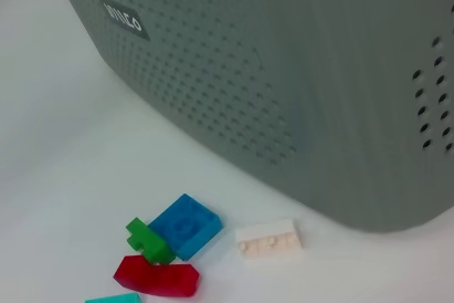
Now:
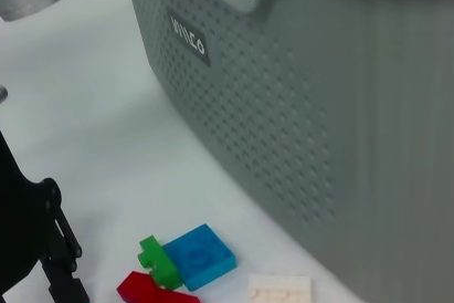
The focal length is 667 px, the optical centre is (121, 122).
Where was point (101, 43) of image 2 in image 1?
[52, 50]
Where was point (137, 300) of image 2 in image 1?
[134, 282]
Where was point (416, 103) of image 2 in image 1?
[334, 18]
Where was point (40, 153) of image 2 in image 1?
[15, 168]
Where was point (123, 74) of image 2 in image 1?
[79, 74]
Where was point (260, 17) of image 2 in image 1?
out of view
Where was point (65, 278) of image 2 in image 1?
moved
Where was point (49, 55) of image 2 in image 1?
[5, 74]
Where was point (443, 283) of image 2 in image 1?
[415, 190]
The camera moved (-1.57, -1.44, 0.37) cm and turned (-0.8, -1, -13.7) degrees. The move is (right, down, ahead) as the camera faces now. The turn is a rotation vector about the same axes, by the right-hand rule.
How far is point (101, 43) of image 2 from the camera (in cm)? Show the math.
Match in image 1: (52, 50)
Lens distortion: small
Corrected for the turn = (52, 50) rotated by (0.8, 1, 13.7) degrees = (84, 28)
Disparity in x = 84 - 101 = -17 px
Pixels from centre = 84 - 121 = -37 px
Depth = (focal length * move right - pixels from centre * move ahead) / disparity = (667 * (-1.57) - (-37) * 0.37) / (-17) = (-1047.19 - (-13.69)) / (-17) = -1033.5 / (-17) = 60.8 cm
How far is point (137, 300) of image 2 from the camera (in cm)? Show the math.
Match in image 1: (134, 282)
Lens distortion: small
Corrected for the turn = (134, 282) rotated by (0.8, 1, 13.7) degrees = (108, 272)
Disparity in x = 108 - 137 = -29 px
Pixels from centre = 108 - 121 = -13 px
Depth = (focal length * move right - pixels from centre * move ahead) / disparity = (667 * (-1.57) - (-13) * 0.37) / (-29) = (-1047.19 - (-4.81)) / (-29) = -1042.38 / (-29) = 35.9 cm
